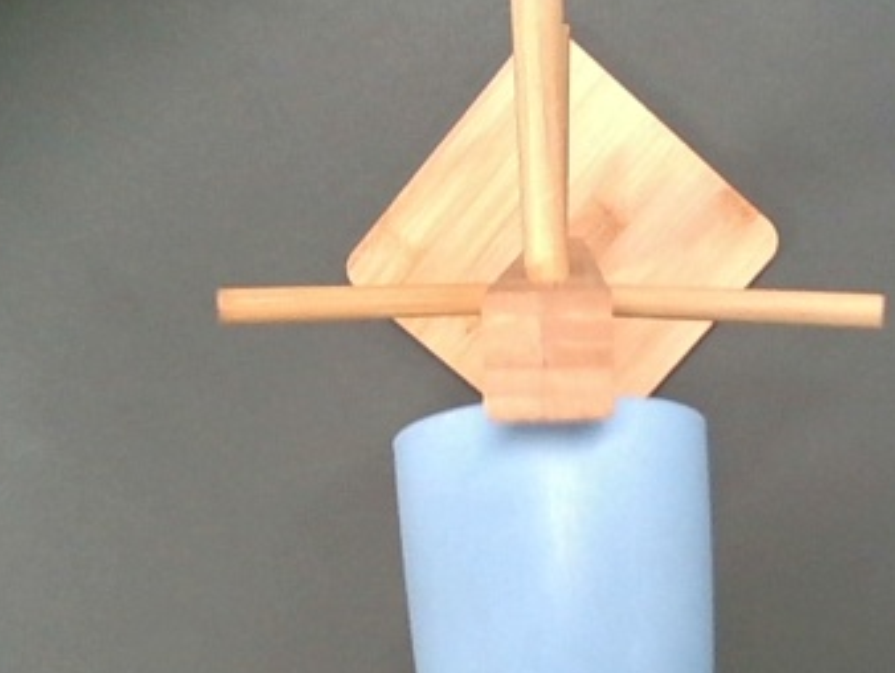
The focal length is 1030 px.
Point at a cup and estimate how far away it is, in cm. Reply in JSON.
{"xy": [560, 584], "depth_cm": 22.0}
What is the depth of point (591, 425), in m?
0.220
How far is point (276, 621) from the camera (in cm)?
56.6
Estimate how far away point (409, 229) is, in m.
0.511
